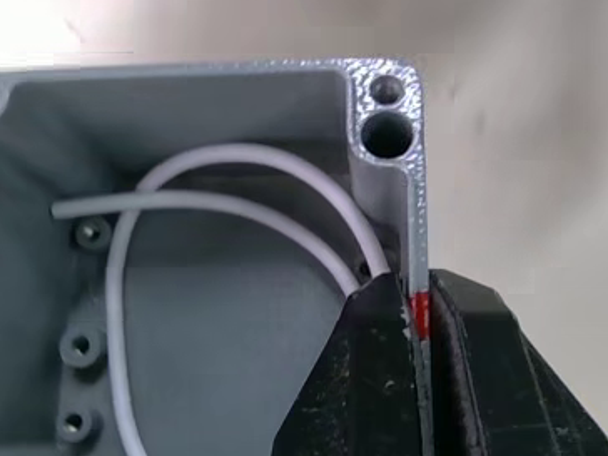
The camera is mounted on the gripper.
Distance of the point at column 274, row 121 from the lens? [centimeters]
11.2
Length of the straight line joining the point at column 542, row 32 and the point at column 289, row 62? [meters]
0.089
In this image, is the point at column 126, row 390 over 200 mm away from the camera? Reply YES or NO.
NO
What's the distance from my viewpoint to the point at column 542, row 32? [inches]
6.2
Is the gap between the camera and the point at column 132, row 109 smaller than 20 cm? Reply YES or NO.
YES
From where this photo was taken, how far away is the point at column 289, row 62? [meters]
0.098
